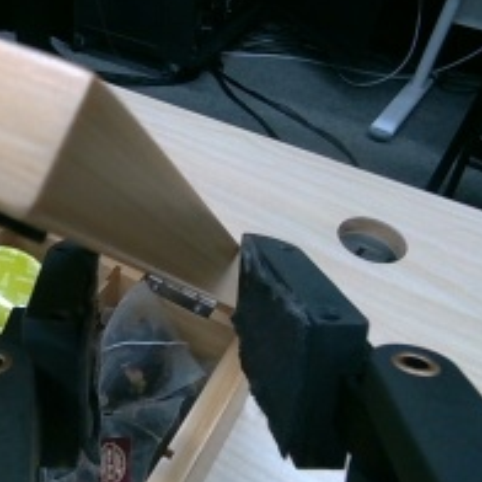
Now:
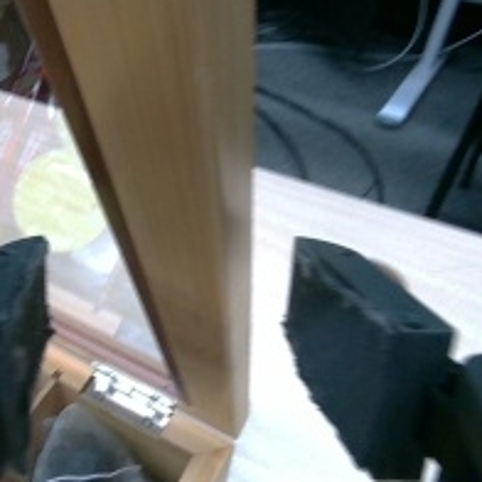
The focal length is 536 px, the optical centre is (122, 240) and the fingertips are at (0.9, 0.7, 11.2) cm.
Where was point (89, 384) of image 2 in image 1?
[145, 278]
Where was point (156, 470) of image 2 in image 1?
[200, 351]
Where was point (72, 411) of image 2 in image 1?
[133, 290]
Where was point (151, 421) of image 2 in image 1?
[200, 304]
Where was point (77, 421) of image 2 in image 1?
[137, 297]
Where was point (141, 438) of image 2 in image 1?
[190, 319]
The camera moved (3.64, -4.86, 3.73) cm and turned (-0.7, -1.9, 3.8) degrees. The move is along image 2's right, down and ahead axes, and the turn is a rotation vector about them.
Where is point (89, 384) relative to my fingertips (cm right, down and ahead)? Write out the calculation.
Same point in image 1: (145, 278)
Lens distortion: small
Without the rotation = (145, 278) rotated by (0.7, 1.9, -3.8) degrees = (165, 269)
Disparity in y = 269 - 384 = -115 px
Pixels from centre = 269 - 240 = 29 px
Depth = (focal length × move down - pixels from centre × move ahead) / disparity = (536 × (-4.86) - 29 × 3.73) / (-115) = (-2604.96 - 108.17) / (-115) = -2713.13 / (-115) = 23.6 cm
Right of the camera = (x - centre x) × depth / focal length = (89 - 122) × 23.6 / 536 = -1.5 cm
Down from the camera = (y - centre y) × depth / focal length = (384 - 240) × 23.6 / 536 = 6.3 cm
From the fingertips = (right, down, depth) - fingertips = (-1.5, 6.3, 23.6) - (0.9, 0.7, 11.2) = (-2.4, 5.6, 12.4) cm
Between the fingers? no
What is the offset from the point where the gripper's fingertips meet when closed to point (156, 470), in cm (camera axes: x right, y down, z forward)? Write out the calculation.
Same point in image 1: (200, 351)
Lens distortion: small
Without the rotation = (200, 351) rotated by (0.7, 1.9, -3.8) degrees = (225, 339)
Disparity in y = 339 - 470 = -131 px
Pixels from centre = 339 - 240 = 99 px
Depth = (focal length × move down - pixels from centre × move ahead) / disparity = (536 × (-4.86) - 99 × 3.73) / (-131) = (-2604.96 - 369.27) / (-131) = -2974.23 / (-131) = 22.7 cm
Right of the camera = (x - centre x) × depth / focal length = (156 - 122) × 22.7 / 536 = 1.4 cm
Down from the camera = (y - centre y) × depth / focal length = (470 - 240) × 22.7 / 536 = 9.7 cm
From the fingertips = (right, down, depth) - fingertips = (1.4, 9.7, 22.7) - (0.9, 0.7, 11.2) = (0.5, 9.0, 11.5) cm
Between the fingers? no
